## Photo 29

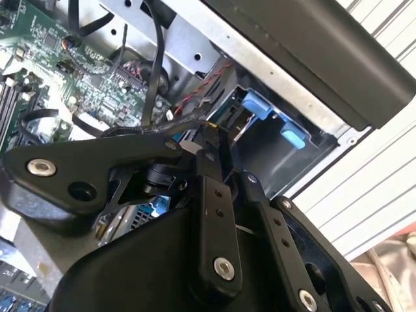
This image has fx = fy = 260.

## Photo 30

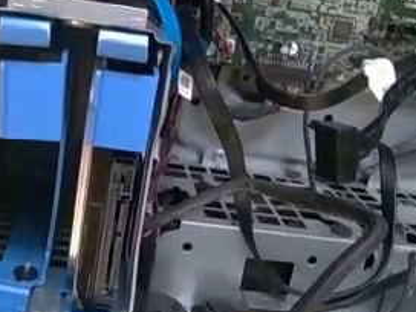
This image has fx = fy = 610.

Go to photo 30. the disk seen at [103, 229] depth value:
22cm.
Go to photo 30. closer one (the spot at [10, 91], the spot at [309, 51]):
The spot at [10, 91].
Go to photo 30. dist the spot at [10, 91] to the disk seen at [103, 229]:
6cm.
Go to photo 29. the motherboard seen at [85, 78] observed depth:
29cm.
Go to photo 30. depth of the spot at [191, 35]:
24cm.
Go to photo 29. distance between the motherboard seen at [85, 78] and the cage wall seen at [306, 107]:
25cm.
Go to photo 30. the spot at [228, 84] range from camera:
34cm.
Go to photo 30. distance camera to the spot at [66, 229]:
26cm.
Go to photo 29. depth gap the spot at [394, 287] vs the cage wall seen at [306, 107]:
39cm.
